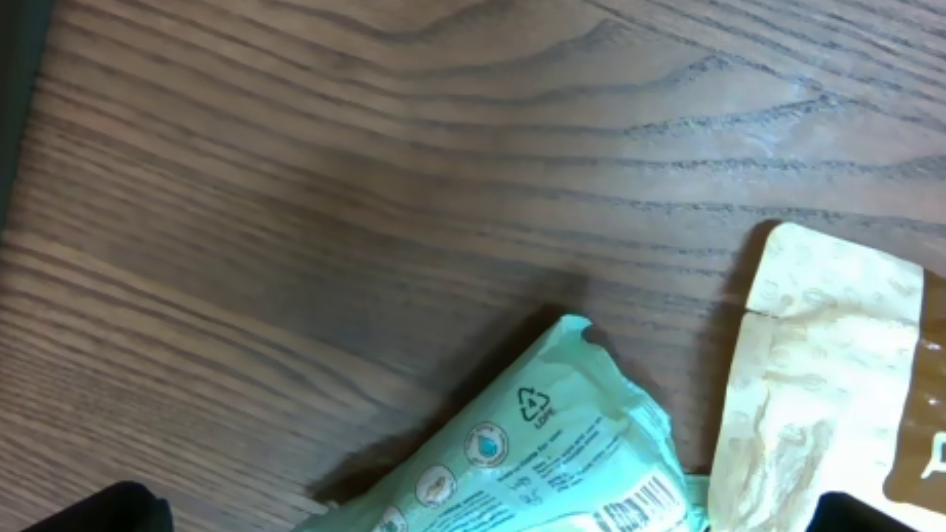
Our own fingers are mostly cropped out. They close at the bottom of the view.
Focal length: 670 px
1. How far must I push the gripper forward so the fingertips line up with the snack bag near [930, 401]? Measure in mm.
70 mm
2. Gripper needs to go left or right to reach the teal packet near [542, 498]?
right
3. The snack bag near [930, 401], relative to the gripper: left side or right side?
right
